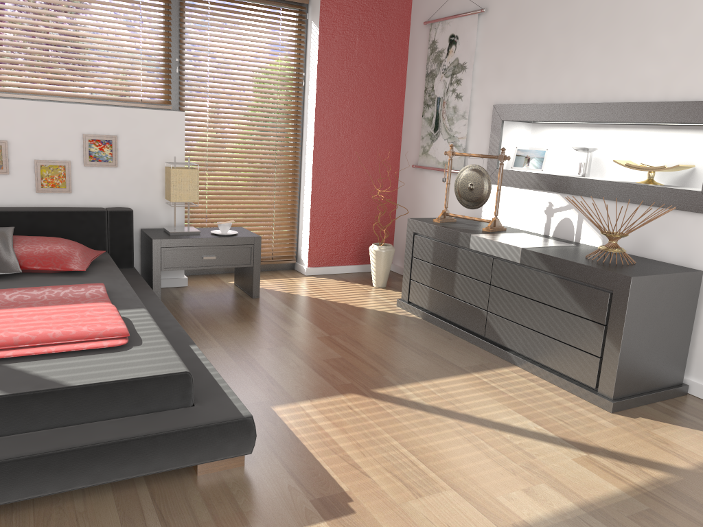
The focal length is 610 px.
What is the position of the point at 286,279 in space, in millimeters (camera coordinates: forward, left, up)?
(4687, 499, -124)

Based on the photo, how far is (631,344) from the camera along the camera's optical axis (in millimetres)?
2651

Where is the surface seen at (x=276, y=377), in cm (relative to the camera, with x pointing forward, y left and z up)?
(281, 35, -53)

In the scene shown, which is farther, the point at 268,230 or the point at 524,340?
the point at 268,230

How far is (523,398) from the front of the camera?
2.76m

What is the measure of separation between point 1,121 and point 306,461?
9.34 feet

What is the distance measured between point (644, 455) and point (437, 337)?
1411 millimetres

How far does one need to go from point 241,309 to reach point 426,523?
2286 millimetres

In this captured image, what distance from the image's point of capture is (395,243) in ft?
17.0

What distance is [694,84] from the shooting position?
2.85 metres

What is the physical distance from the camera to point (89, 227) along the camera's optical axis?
3.76 metres

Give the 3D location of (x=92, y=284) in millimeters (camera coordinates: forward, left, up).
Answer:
(2855, 1216, -98)

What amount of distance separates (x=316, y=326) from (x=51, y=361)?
5.73ft

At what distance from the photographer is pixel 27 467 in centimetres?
170

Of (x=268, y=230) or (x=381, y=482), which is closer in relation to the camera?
(x=381, y=482)

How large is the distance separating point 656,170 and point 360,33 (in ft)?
8.23

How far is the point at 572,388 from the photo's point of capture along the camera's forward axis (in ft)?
9.30

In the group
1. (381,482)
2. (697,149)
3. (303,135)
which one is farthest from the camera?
(303,135)

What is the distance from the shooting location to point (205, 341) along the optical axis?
3229 mm

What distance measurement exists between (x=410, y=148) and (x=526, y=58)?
1.34 m

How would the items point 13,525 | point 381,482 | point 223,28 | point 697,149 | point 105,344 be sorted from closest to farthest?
point 13,525
point 381,482
point 105,344
point 697,149
point 223,28

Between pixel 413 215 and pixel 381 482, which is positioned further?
pixel 413 215

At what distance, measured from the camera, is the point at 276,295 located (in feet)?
13.8
